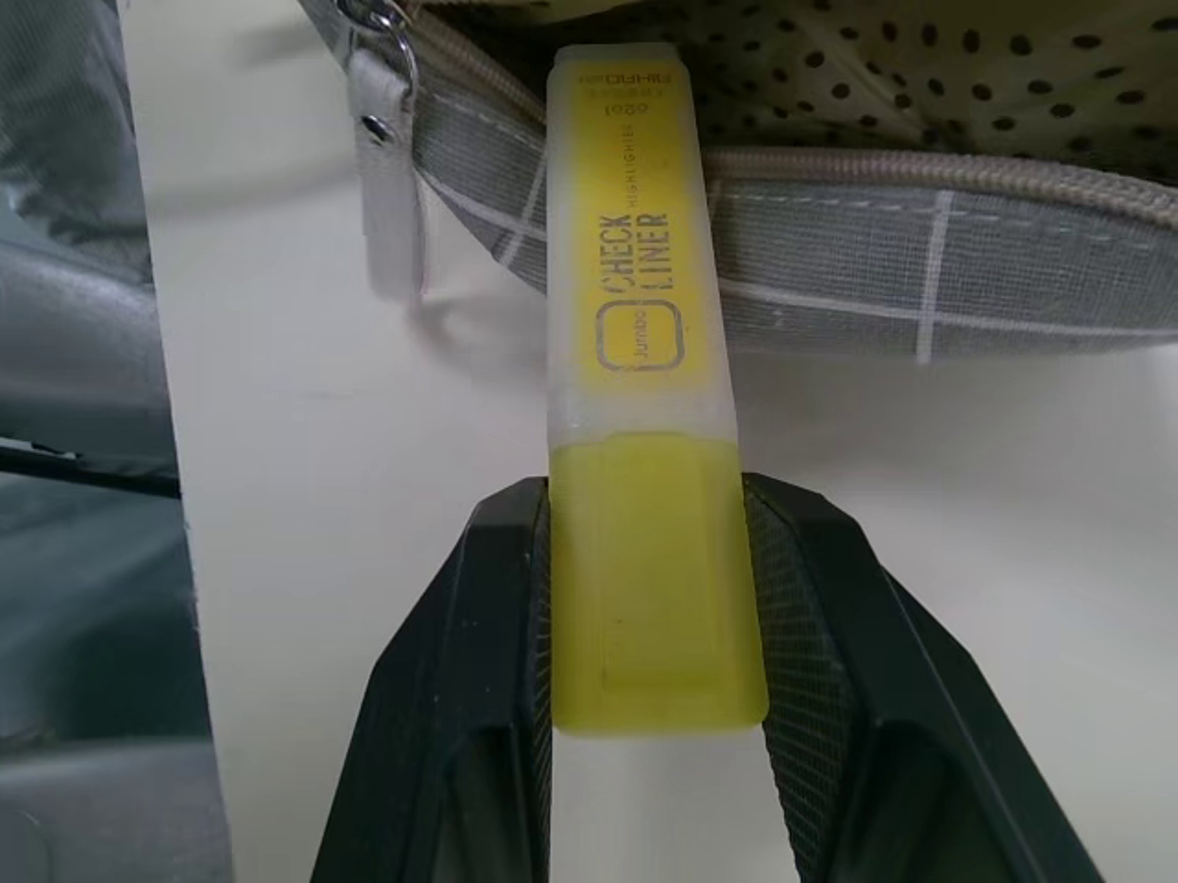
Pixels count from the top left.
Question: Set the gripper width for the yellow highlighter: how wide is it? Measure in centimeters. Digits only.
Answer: 2.4

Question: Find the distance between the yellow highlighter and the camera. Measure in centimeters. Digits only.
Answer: 7.8

